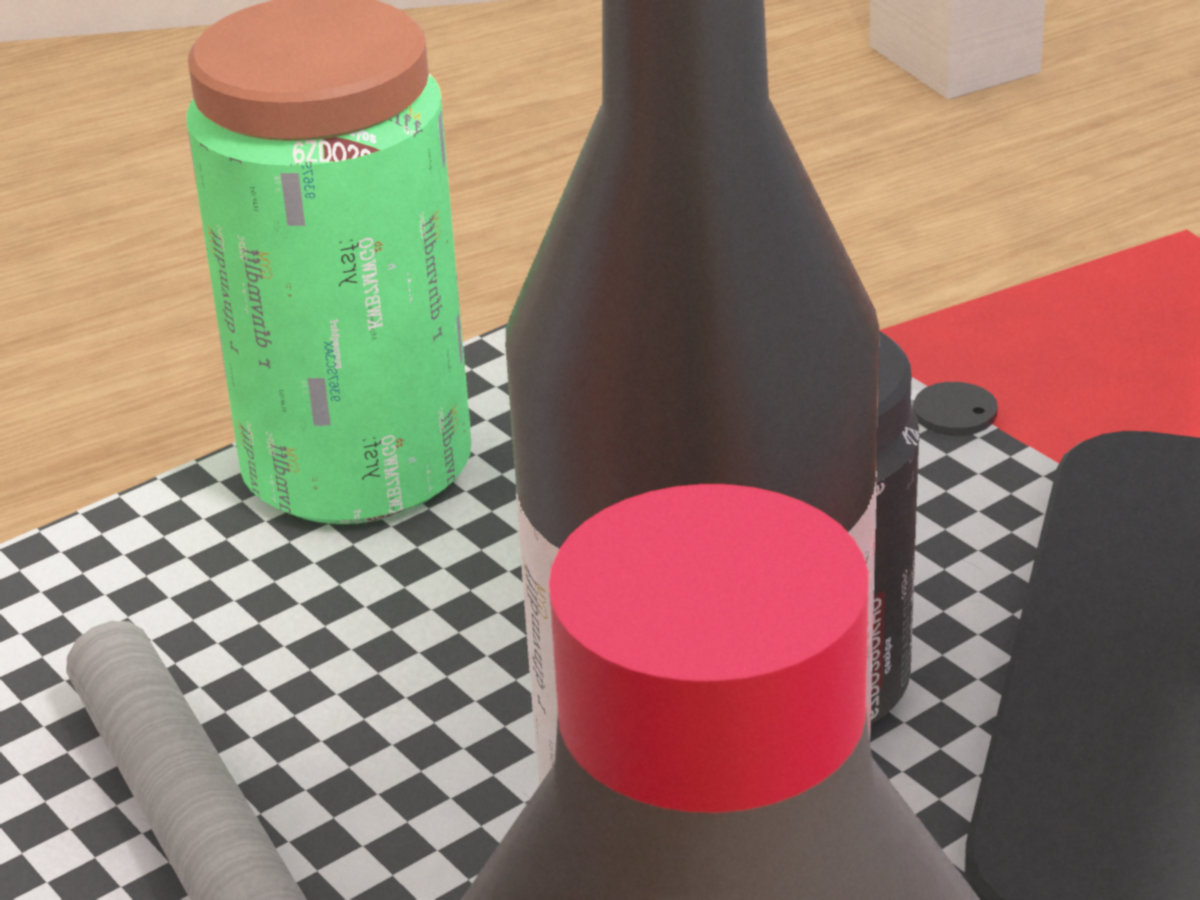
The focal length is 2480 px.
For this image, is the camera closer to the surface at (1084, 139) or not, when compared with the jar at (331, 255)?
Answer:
No.
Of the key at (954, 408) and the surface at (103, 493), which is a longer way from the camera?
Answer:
The surface at (103, 493).
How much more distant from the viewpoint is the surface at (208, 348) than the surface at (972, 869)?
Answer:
Around 185 cm.
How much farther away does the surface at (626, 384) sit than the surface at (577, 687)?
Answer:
Around 24 cm.
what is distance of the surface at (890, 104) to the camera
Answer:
Around 284 cm.
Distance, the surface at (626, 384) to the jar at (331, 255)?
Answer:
Around 25 cm.
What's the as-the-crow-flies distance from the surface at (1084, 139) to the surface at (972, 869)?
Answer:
Around 222 cm.
